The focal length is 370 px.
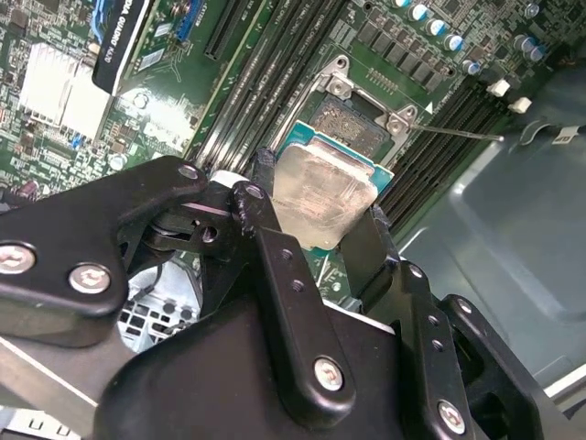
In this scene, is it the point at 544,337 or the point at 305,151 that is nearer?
the point at 305,151

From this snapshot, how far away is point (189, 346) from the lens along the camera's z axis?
0.202ft

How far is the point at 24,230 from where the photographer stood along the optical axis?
0.202ft

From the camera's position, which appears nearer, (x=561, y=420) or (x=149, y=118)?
(x=561, y=420)

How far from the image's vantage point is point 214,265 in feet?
0.354

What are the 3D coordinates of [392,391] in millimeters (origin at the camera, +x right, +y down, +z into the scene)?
(21, 36, 74)

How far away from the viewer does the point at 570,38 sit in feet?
0.709

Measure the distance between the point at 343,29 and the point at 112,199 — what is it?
17.9 cm

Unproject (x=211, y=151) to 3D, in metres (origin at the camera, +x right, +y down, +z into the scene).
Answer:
(-0.052, -0.044, 0.238)

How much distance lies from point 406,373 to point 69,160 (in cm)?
24.7

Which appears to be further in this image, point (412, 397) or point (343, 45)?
point (343, 45)

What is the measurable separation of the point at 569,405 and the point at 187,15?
259 millimetres

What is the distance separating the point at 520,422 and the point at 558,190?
6.26 inches

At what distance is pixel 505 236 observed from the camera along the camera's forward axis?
8.30 inches

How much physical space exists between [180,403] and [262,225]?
0.173 ft

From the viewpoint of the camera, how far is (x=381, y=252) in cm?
12.9

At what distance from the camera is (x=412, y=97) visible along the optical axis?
230mm

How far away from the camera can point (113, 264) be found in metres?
0.065

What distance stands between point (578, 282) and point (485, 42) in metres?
0.144

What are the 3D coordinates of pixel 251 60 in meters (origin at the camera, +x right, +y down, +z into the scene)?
(-0.023, -0.092, 0.211)

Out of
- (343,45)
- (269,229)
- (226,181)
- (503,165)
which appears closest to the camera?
(269,229)

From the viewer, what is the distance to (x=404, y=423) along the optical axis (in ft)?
0.223

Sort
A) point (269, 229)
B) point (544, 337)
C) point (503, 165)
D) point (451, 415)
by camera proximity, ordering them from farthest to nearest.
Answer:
point (503, 165) → point (544, 337) → point (269, 229) → point (451, 415)
